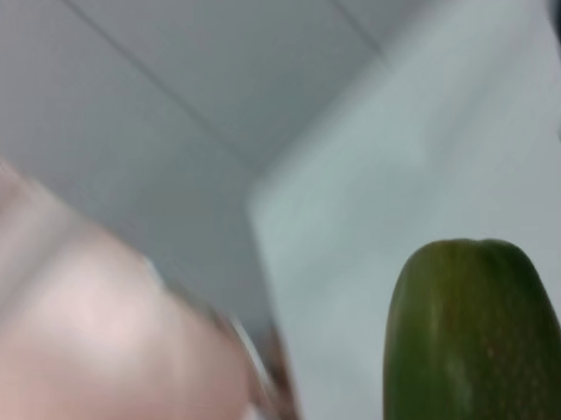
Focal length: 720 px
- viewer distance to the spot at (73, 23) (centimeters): 149
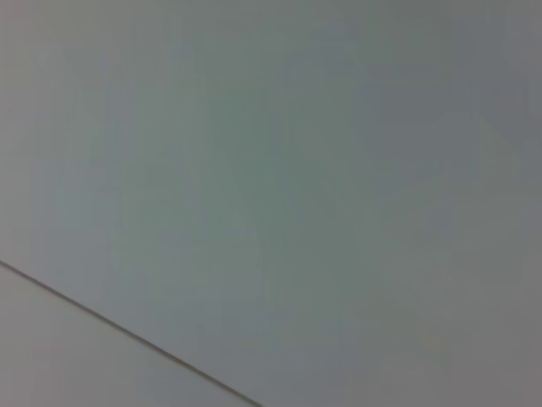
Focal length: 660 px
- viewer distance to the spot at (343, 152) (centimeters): 47
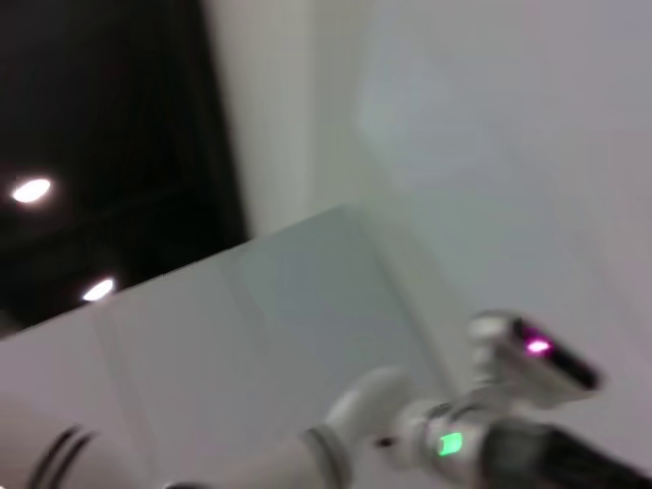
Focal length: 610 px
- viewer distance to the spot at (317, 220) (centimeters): 176
